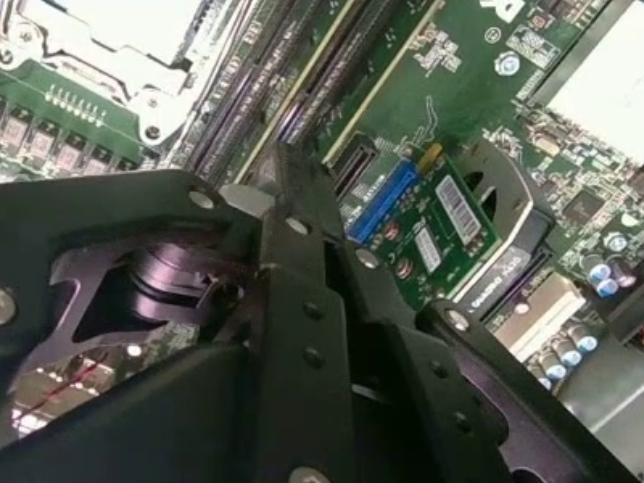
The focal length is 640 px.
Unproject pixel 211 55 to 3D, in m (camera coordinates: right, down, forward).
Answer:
(-0.037, -0.062, 0.208)

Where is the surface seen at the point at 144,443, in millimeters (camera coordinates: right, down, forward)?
(-20, 22, 69)

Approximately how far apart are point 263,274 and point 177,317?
0.063 feet

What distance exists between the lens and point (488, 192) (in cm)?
19.4

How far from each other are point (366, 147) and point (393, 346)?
0.13 metres

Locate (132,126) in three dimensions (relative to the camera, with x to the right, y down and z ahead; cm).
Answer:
(-6.8, -4.1, 22.2)

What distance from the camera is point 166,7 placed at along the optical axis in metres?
0.20

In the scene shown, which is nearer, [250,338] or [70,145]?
[250,338]

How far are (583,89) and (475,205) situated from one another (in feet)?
0.21

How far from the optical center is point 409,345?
10.4 centimetres

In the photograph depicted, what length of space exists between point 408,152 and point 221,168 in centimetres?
6.8

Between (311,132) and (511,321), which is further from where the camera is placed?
(511,321)

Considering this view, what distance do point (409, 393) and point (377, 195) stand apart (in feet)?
0.51

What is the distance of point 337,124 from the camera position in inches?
8.18

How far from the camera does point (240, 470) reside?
69 mm

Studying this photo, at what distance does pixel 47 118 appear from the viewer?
0.22m

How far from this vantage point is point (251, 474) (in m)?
0.07

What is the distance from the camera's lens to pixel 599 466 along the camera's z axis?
0.346 feet

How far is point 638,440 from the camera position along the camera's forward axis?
259 millimetres

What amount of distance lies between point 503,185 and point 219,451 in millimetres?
136

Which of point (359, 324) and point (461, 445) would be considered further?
point (359, 324)

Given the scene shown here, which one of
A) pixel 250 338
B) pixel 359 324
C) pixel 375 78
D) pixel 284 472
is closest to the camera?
pixel 284 472

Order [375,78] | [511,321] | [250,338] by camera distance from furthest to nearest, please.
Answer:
[511,321]
[375,78]
[250,338]
